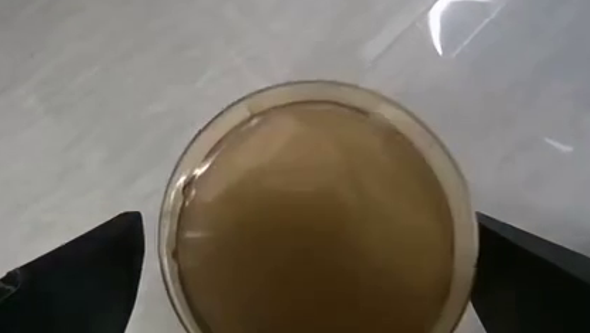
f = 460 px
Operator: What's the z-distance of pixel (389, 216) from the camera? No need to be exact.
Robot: Approximately 9 cm.
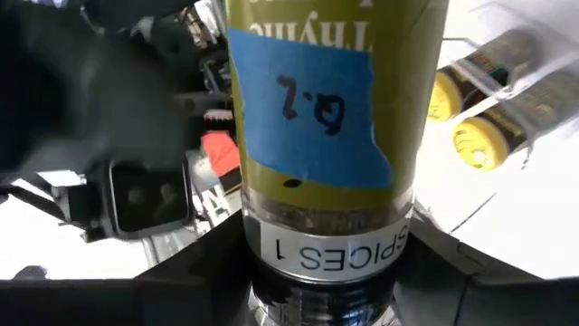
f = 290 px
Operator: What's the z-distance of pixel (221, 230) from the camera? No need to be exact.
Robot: Approximately 8 cm.
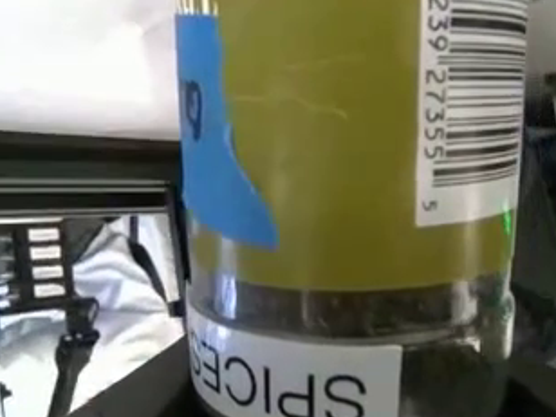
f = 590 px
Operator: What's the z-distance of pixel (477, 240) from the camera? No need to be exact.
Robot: Approximately 7 cm.
